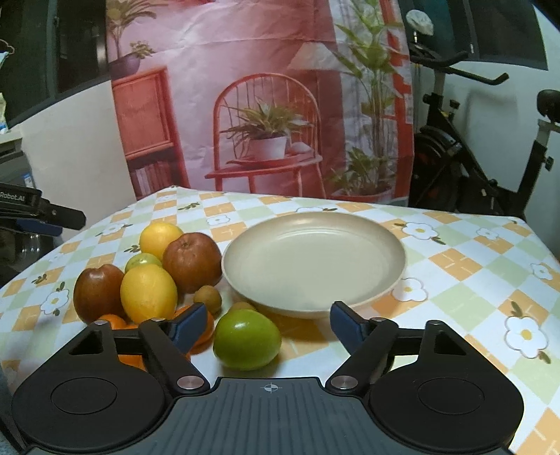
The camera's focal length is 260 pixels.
Prompt: The green apple seen at (247, 340) and the empty beige plate seen at (315, 259): which one is nearer to the camera?
Response: The nearer to the camera, of the green apple seen at (247, 340) and the empty beige plate seen at (315, 259), is the green apple.

Prompt: what is distance between the lemon seen at (149, 294) and the point at (255, 319)
[cm]
Response: The straight-line distance between the lemon seen at (149, 294) and the point at (255, 319) is 10.1cm.

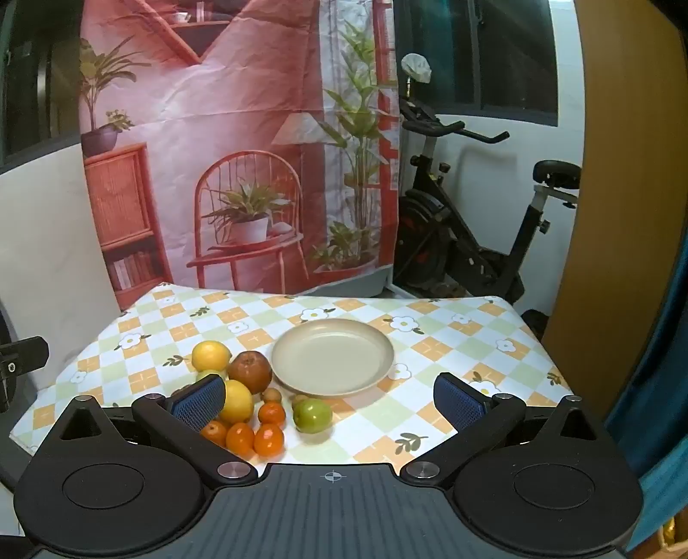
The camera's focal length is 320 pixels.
Prompt: The red-brown apple seen at (250, 370) and the tablecloth seen at (452, 339): which one is nearer to the camera?
Response: The nearer to the camera, of the red-brown apple seen at (250, 370) and the tablecloth seen at (452, 339), is the red-brown apple.

Prompt: what is distance between the red-brown apple seen at (250, 370) and the yellow lemon seen at (210, 355)
[cm]
Response: The straight-line distance between the red-brown apple seen at (250, 370) and the yellow lemon seen at (210, 355) is 8.3cm.

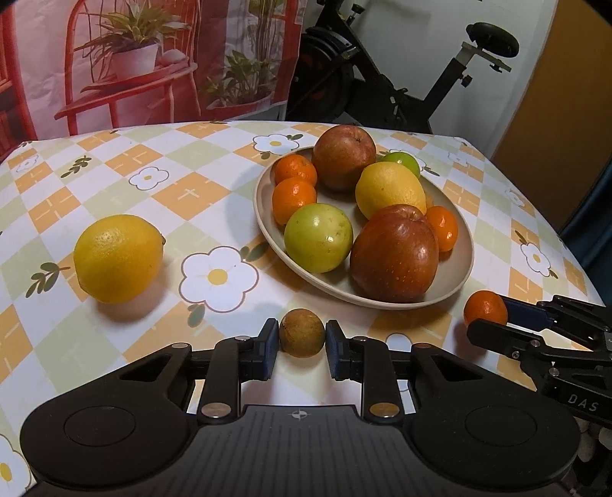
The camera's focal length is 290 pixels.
Prompt: The exercise bike seen at (414, 114) and the table seen at (69, 199): which one is nearer to the camera?
Response: The nearer to the camera, of the exercise bike seen at (414, 114) and the table seen at (69, 199), is the table.

Prompt: what is distance between the table seen at (69, 199) and the point at (385, 369)
[cm]
Response: The straight-line distance between the table seen at (69, 199) and the point at (385, 369) is 31.3cm.

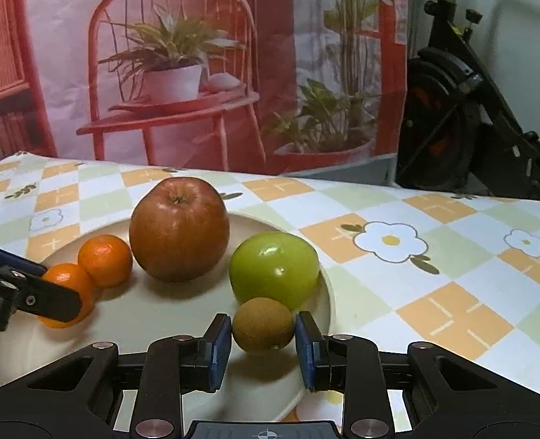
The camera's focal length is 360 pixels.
Prompt: The kiwi seen at (263, 325) and the point at (116, 308): which one is nearer to the camera?
Response: The nearer to the camera, of the kiwi seen at (263, 325) and the point at (116, 308), is the kiwi seen at (263, 325).

Prompt: what is distance between the point at (221, 236) and the kiwi seen at (263, 325)
[cm]
Response: The straight-line distance between the point at (221, 236) and the kiwi seen at (263, 325) is 8.6cm.

